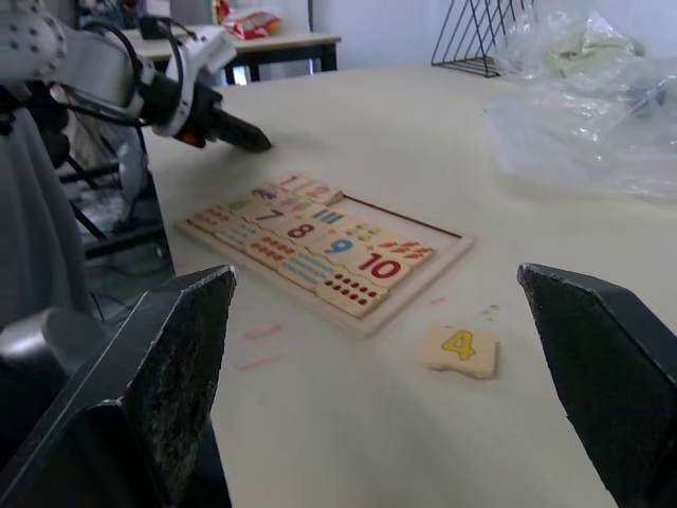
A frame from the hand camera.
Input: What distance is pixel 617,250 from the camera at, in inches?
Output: Around 10.8 inches.
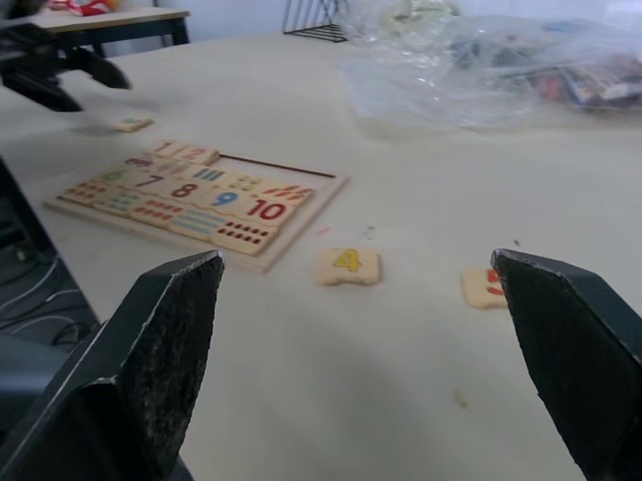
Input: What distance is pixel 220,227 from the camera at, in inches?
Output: Around 10.0 inches.
